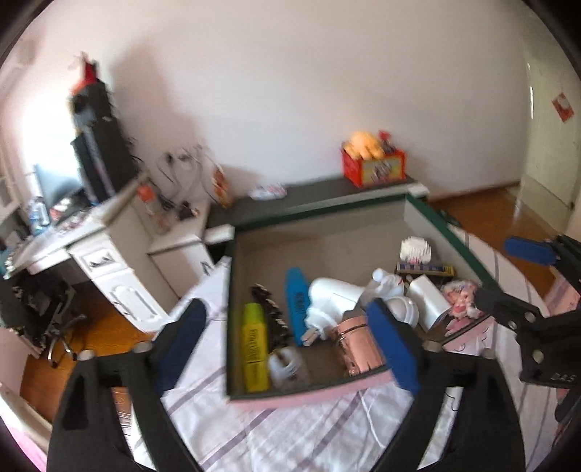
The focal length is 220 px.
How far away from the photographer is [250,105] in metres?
0.97

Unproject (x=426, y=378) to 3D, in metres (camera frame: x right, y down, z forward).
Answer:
(0.046, 0.045, 0.052)

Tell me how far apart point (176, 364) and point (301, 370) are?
0.370 ft

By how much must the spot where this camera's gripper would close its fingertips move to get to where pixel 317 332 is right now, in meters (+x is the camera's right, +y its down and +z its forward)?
(0.029, 0.050, 0.058)

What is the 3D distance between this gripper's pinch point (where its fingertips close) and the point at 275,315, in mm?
111

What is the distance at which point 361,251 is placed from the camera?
0.30 metres

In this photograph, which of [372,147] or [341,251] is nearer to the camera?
[341,251]

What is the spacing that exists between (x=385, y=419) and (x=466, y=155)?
6.714 ft

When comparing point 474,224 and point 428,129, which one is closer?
point 428,129

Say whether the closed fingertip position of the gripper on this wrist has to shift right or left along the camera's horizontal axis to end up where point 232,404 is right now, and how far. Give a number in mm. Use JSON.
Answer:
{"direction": "left", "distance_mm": 41}

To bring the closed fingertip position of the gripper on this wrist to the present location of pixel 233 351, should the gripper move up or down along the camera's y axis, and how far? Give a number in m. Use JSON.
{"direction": "down", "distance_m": 0.064}

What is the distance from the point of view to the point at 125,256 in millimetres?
743

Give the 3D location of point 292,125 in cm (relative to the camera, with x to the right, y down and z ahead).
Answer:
(3.6, -59.5, 106.7)

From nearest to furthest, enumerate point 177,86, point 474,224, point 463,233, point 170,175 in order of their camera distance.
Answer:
1. point 463,233
2. point 177,86
3. point 170,175
4. point 474,224

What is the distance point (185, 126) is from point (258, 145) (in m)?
0.40

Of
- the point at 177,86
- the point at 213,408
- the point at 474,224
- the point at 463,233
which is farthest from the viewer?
the point at 474,224

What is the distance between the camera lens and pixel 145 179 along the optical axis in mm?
1007

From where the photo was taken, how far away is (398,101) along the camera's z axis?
104.0cm

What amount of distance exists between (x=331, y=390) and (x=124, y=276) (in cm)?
97.5

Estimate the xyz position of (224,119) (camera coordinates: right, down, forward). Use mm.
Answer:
(-307, -604, 989)

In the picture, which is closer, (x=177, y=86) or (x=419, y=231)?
(x=419, y=231)

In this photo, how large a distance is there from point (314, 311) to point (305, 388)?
7.5 cm

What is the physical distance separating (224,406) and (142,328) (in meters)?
1.18

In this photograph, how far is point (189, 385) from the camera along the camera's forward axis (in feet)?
0.60

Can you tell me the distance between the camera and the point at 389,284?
0.19 m

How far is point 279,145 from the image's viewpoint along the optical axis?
111.9cm

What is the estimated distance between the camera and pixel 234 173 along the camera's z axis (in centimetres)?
116.3
